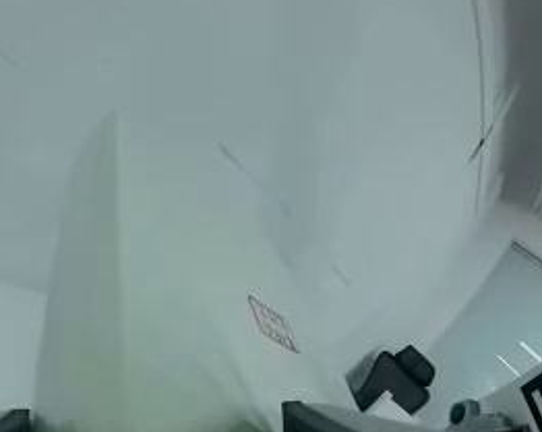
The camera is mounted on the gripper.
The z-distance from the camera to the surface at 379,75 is 871 millimetres.
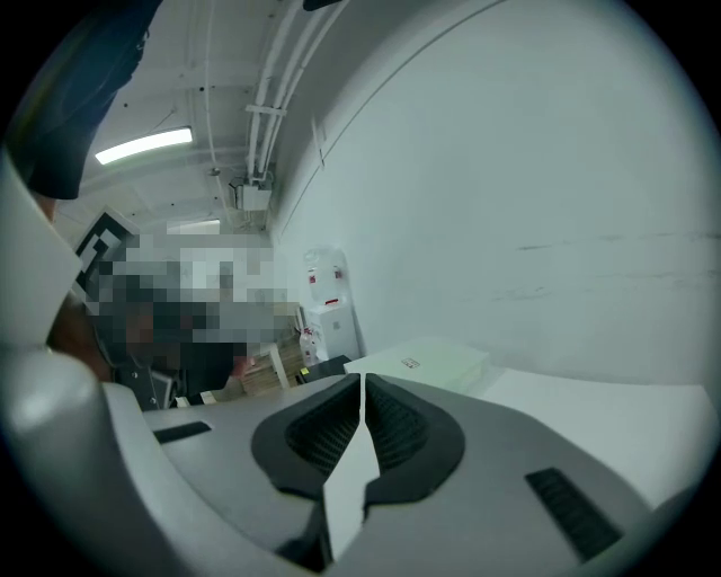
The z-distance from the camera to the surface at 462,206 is 564 millimetres.
